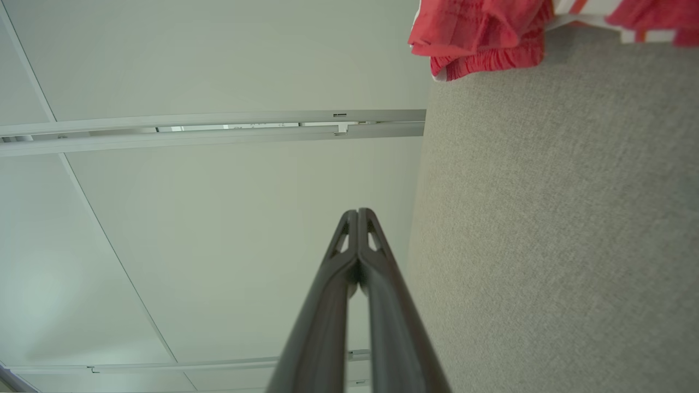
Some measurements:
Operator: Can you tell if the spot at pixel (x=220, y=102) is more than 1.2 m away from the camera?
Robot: no
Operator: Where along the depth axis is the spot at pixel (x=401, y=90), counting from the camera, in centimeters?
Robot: about 67.1 cm
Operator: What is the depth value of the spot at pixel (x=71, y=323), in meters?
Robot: about 0.862 m
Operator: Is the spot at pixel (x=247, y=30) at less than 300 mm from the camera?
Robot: no
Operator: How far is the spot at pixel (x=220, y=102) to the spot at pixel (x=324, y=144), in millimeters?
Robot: about 282 mm
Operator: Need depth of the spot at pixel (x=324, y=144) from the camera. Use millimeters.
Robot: about 707 mm
